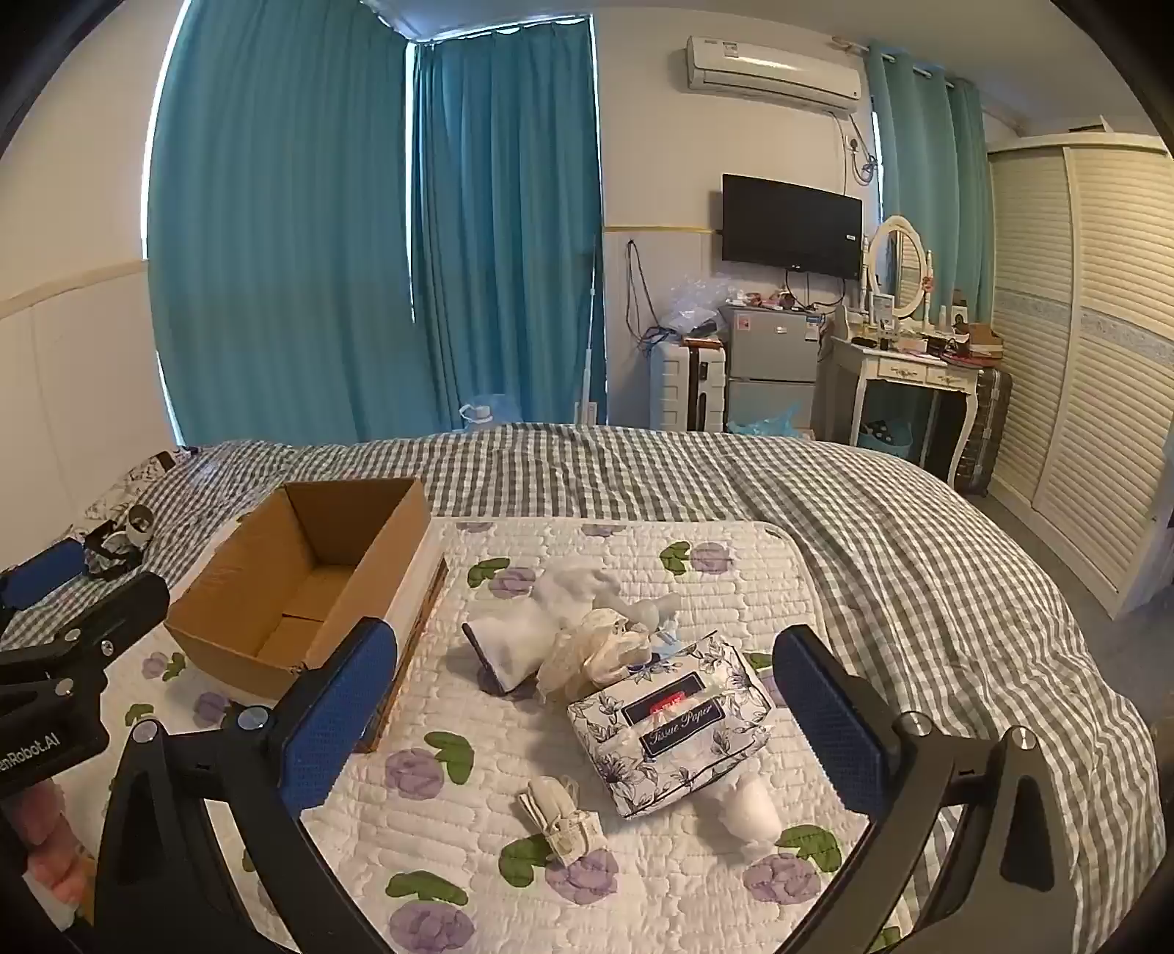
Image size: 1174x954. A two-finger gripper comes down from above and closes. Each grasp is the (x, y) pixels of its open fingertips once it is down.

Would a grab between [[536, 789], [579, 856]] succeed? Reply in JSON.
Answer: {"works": false, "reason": "too_narrow"}

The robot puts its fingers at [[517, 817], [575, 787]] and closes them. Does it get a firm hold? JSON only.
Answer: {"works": true}

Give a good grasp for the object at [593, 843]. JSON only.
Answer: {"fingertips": [[533, 771], [584, 875]]}

